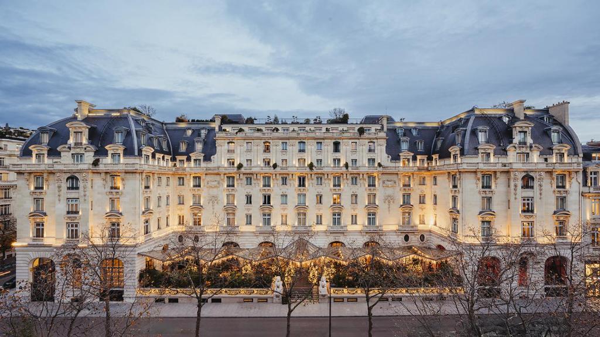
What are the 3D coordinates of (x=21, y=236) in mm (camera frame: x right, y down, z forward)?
(-36876, 8957, 43688)

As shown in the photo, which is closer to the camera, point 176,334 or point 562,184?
point 176,334

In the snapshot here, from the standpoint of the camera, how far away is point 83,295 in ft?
77.5

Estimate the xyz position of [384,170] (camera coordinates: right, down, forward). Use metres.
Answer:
(13.47, 0.33, 52.50)

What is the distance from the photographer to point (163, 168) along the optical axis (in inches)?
1962

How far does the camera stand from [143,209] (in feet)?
149

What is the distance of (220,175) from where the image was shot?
174ft

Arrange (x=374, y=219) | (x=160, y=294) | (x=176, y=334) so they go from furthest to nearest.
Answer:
(x=374, y=219) > (x=160, y=294) > (x=176, y=334)

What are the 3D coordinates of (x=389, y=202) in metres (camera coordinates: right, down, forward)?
(14.41, 5.43, 53.22)

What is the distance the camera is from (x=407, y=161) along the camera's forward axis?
176 feet

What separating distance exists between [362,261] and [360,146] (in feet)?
59.6

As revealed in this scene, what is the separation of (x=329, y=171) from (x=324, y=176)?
4.10ft

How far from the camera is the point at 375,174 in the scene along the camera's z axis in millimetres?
52969

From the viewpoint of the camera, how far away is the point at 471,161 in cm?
4512

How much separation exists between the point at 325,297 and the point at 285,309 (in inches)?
225

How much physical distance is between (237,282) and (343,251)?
15.2 meters

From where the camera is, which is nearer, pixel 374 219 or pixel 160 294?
pixel 160 294

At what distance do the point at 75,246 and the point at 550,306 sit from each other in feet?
196

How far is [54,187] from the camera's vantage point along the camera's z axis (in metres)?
44.2

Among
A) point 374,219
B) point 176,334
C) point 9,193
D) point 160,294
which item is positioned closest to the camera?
point 176,334

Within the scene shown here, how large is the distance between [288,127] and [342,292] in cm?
2730

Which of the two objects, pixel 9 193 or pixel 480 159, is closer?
pixel 480 159

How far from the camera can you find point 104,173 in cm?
4453
